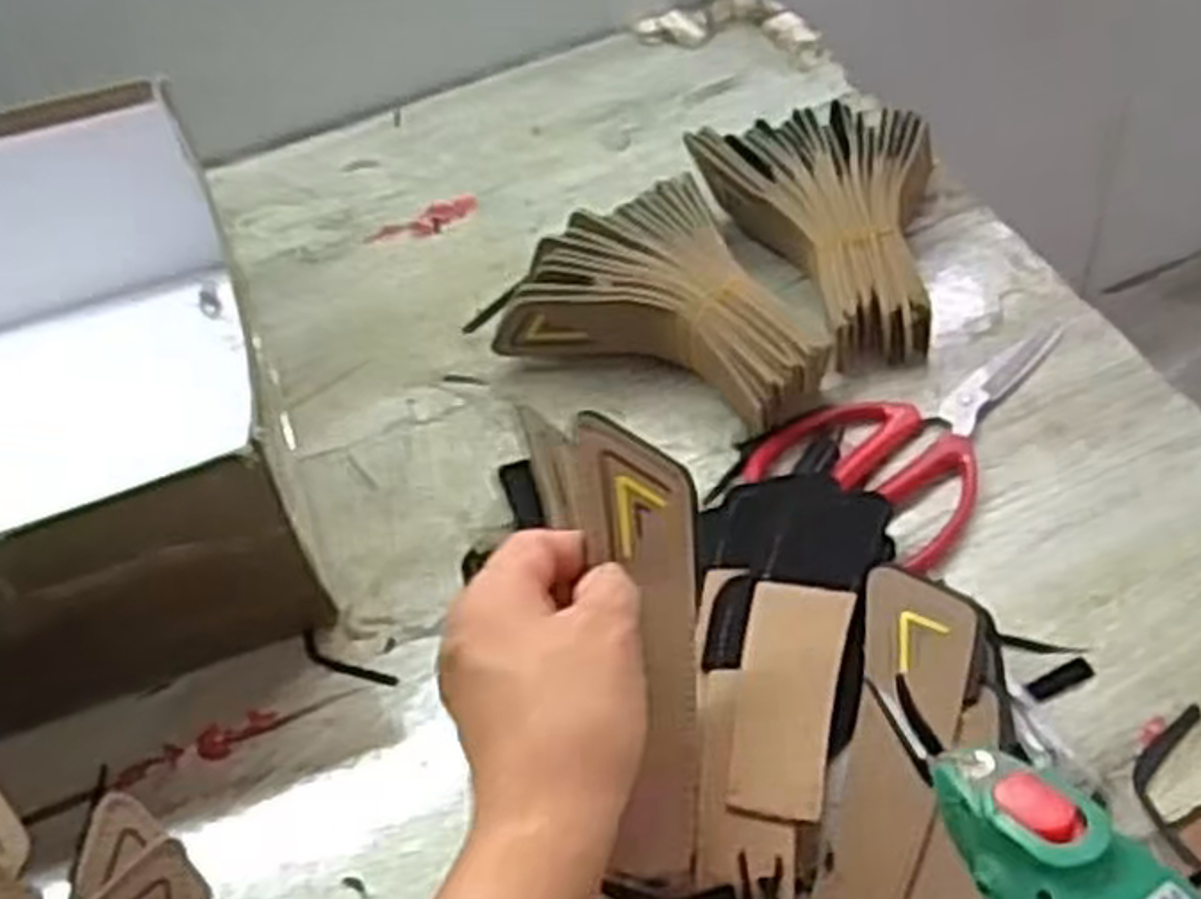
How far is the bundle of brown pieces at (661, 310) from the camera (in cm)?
63.9
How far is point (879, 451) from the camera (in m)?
0.612
